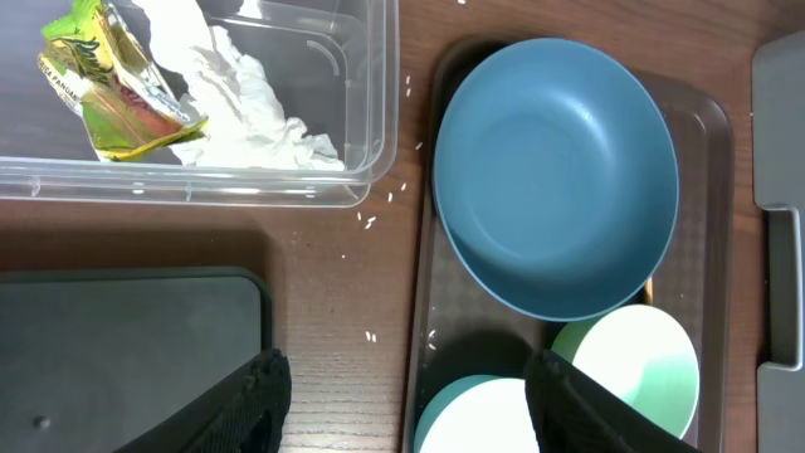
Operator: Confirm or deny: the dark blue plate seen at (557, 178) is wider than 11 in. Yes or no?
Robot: No.
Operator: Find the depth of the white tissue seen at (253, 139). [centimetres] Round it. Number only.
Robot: 23
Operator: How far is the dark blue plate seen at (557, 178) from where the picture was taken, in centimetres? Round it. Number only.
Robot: 34
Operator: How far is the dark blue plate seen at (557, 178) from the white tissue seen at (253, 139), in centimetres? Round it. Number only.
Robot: 24
